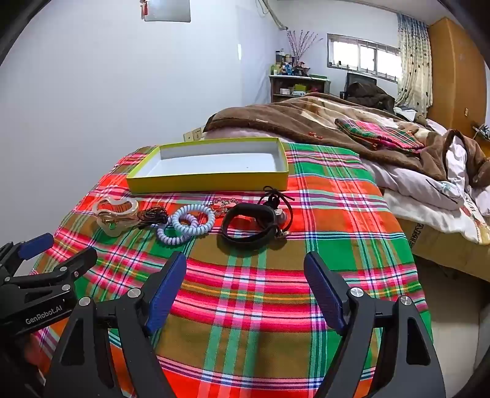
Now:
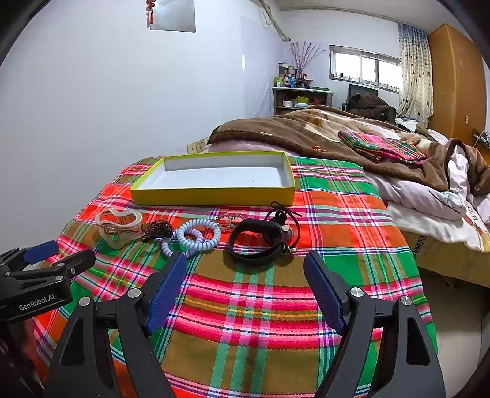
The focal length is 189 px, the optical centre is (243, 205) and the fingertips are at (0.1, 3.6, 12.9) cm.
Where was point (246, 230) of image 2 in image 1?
[240, 214]
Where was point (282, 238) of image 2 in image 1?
[274, 221]
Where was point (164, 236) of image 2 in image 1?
[159, 222]
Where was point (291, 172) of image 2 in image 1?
[285, 158]
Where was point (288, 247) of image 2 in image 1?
[281, 231]
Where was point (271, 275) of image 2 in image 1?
[264, 258]
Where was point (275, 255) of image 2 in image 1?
[268, 238]
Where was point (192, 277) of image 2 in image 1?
[187, 261]
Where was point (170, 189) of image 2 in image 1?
[165, 177]
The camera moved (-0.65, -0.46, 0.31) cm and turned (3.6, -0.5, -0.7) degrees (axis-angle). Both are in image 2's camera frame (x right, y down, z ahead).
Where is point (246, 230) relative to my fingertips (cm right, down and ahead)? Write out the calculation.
In image 1: (240, 214)
Lens distortion: small
Without the rotation = (240, 214) rotated by (-3.6, 0.5, 0.7) degrees = (241, 226)
Disparity in x = 241 - 246 = -5 px, too small to triangulate
Estimated depth: about 22.7 cm
Right of the camera = (x - centre x) * depth / focal length = (246 - 243) * 22.7 / 189 = 0.4 cm
Down from the camera = (y - centre y) * depth / focal length = (230 - 205) * 22.7 / 189 = 3.0 cm
Offset = (right, down, depth) - fingertips = (0.4, 3.0, 22.7) - (0.1, 3.6, 12.9) = (0.3, -0.6, 9.8) cm
Would closing now pinch that exact spot? no
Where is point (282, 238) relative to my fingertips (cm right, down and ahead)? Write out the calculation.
In image 1: (274, 221)
Lens distortion: small
Without the rotation = (274, 221) rotated by (-3.6, 0.5, 0.7) degrees = (276, 233)
Disparity in x = 276 - 282 = -6 px, too small to triangulate
Estimated depth: about 19.3 cm
Right of the camera = (x - centre x) * depth / focal length = (282 - 243) * 19.3 / 189 = 4.0 cm
Down from the camera = (y - centre y) * depth / focal length = (238 - 205) * 19.3 / 189 = 3.4 cm
Offset = (right, down, depth) - fingertips = (4.0, 3.4, 19.3) - (0.1, 3.6, 12.9) = (3.9, -0.2, 6.4) cm
Would closing now pinch that exact spot? no
